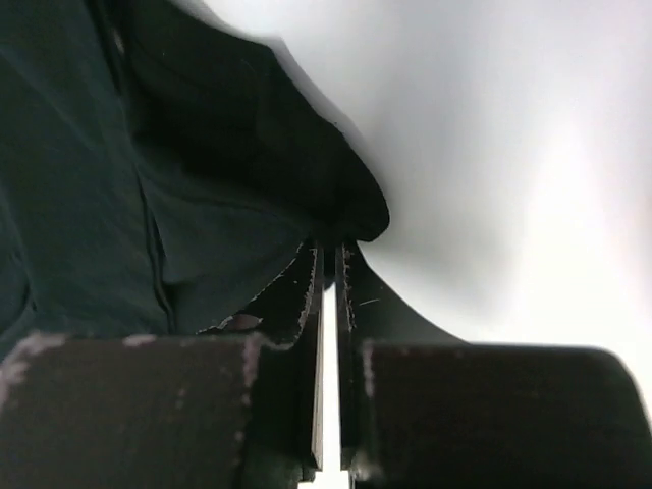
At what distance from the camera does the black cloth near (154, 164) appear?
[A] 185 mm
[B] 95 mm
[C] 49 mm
A
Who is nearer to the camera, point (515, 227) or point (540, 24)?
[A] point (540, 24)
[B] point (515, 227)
A
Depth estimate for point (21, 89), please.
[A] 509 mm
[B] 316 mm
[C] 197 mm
C
